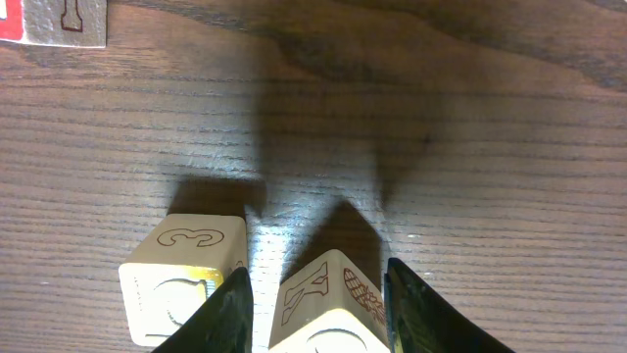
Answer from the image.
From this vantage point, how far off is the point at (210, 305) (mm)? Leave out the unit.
72
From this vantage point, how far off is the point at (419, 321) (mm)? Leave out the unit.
68
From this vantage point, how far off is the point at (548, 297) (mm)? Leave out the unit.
123
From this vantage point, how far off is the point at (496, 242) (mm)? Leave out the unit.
115
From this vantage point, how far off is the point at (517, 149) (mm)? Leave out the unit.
104
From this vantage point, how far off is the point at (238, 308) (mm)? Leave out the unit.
80
